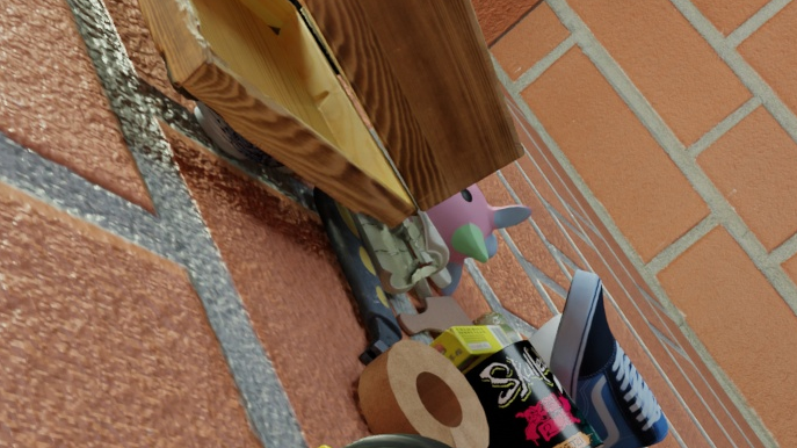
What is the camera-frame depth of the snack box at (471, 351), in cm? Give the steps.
Edges: (446, 358), (498, 326)
Real size across the view ≈ 5.2 cm
Size in pixels = √((498 - 446)² + (358 - 326)²) = 61 px
Focal length ≈ 1060 px
Distance = focal length × real size / size in pixels = 1060 × 5.2 / 61 = 90.4 cm
